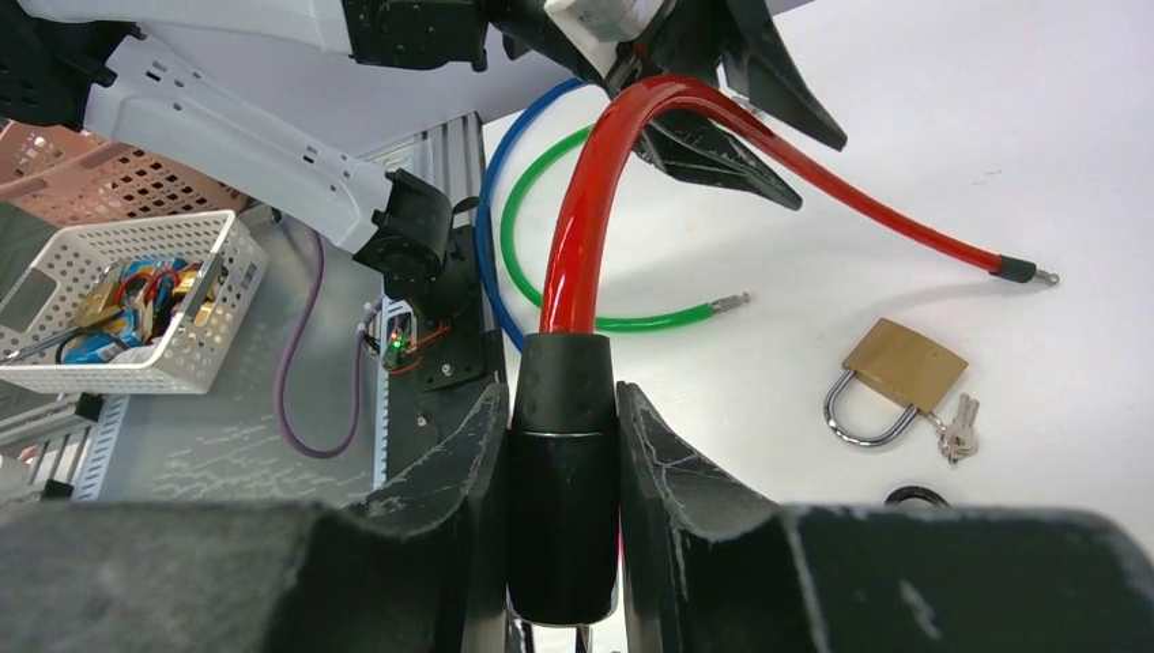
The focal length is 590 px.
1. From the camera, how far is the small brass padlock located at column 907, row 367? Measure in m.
0.424 m.
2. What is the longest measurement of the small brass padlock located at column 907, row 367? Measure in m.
0.097 m.
